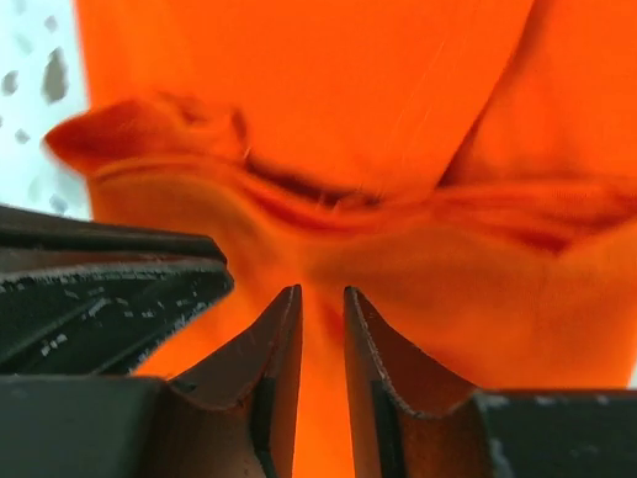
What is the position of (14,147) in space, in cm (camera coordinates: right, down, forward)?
(-15.6, -4.7, 24.8)

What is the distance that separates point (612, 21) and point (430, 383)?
0.11m

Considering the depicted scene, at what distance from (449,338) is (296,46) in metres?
0.11

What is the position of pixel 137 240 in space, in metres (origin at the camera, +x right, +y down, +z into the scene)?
(-0.053, 0.001, 0.142)

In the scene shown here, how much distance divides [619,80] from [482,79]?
0.114ft

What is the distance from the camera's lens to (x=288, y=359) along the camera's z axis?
9.8cm

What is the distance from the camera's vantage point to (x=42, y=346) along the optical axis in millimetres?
129

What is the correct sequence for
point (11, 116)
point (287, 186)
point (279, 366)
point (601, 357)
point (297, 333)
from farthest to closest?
point (11, 116) → point (287, 186) → point (601, 357) → point (297, 333) → point (279, 366)

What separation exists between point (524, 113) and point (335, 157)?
5.9 centimetres

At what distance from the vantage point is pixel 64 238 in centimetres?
13.2

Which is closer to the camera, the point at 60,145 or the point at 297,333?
the point at 297,333

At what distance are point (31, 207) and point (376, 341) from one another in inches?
9.18

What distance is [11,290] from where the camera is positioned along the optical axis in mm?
117

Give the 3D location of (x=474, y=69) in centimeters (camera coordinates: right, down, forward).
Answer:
(4.4, -4.8, 13.6)

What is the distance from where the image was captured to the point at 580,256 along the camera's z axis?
13.7cm

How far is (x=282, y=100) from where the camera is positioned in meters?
0.16

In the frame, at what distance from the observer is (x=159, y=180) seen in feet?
0.61

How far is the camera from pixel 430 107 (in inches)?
5.68

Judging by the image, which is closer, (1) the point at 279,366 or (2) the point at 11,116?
(1) the point at 279,366

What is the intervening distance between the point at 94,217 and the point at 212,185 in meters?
0.06

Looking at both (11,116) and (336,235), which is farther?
(11,116)

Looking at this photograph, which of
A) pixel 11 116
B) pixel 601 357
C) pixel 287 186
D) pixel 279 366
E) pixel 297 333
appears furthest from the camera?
pixel 11 116

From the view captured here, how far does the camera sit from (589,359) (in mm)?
145
